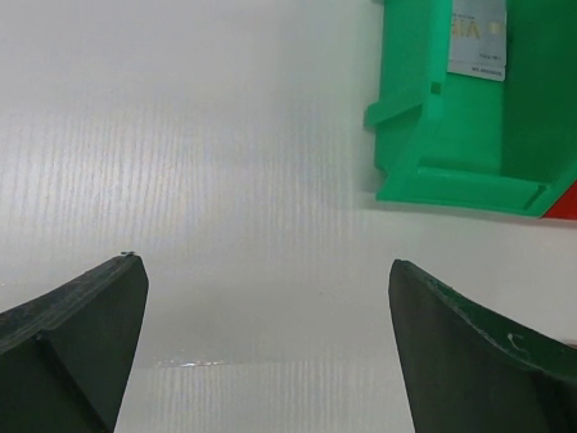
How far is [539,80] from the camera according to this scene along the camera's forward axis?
1.100ft

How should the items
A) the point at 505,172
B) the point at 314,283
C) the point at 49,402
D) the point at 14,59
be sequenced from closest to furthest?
the point at 49,402 → the point at 14,59 → the point at 314,283 → the point at 505,172

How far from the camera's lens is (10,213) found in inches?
10.56

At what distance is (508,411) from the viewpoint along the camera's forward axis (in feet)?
0.231

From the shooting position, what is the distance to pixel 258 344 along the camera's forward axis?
30.7 centimetres

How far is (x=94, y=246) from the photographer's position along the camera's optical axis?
0.920ft

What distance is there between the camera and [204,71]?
0.988 feet

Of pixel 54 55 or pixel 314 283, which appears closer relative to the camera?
pixel 54 55

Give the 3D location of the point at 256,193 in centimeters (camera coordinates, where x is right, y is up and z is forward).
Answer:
(-2.0, 1.4, 30.9)

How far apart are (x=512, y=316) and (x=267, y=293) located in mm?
183

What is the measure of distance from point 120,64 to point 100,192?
7.4cm

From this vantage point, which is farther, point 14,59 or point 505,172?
point 505,172

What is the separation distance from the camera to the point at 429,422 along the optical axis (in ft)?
0.351

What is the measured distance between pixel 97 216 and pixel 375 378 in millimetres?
201

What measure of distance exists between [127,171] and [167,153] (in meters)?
0.025

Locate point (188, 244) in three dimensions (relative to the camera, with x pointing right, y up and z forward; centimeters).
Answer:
(-5.9, -1.7, 29.6)

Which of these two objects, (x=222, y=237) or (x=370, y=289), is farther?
(x=370, y=289)

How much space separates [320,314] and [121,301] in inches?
8.14

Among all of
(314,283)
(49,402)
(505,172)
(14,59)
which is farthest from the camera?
(505,172)

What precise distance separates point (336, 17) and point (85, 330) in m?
0.282

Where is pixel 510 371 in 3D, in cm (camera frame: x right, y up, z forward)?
(3.1, -2.2, 7.0)

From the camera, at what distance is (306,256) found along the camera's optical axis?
317 mm

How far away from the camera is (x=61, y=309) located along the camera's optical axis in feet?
0.321
